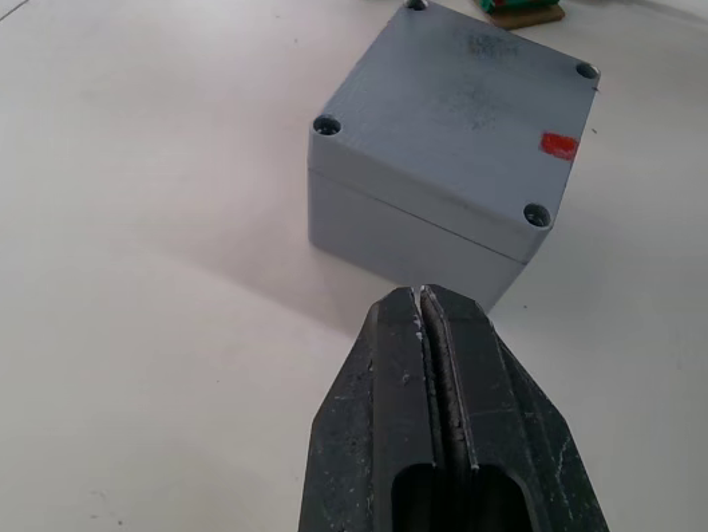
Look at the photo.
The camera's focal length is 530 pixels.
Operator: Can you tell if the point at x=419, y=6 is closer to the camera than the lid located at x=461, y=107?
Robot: no
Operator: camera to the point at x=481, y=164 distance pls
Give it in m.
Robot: roughly 0.134m
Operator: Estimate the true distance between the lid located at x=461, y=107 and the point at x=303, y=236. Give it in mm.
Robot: roughly 66mm
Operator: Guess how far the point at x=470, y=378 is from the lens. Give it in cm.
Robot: roughly 6.6cm
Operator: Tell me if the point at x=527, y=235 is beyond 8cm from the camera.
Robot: yes
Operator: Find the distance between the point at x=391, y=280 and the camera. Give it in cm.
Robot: roughly 17.0cm
